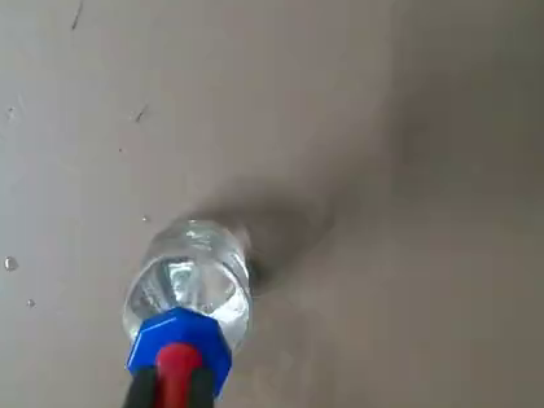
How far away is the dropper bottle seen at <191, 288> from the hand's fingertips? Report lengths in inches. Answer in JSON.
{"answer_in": 2.3}
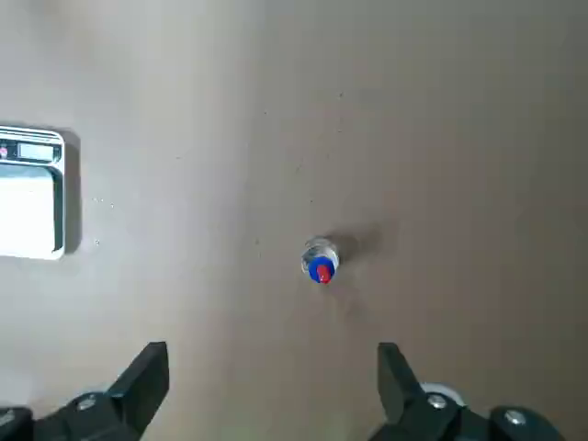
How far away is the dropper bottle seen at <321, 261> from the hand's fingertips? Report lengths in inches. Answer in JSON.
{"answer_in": 13.0}
